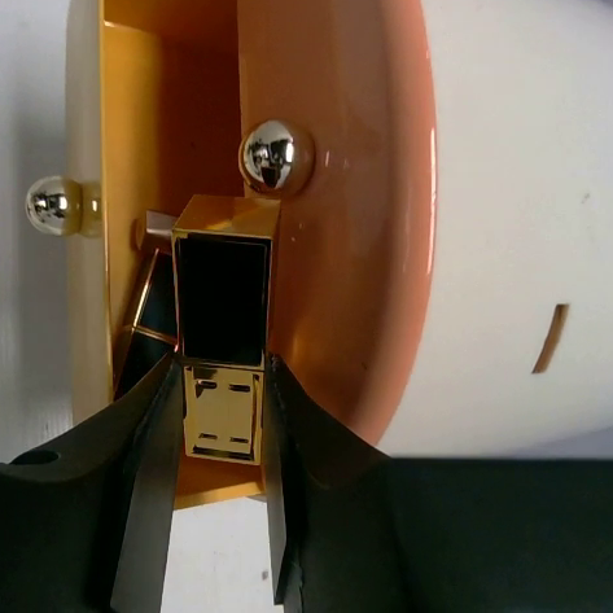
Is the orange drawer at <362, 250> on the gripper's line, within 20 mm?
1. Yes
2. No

2

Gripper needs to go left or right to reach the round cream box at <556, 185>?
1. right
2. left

1

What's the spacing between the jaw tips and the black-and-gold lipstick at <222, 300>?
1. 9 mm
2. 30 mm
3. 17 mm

2

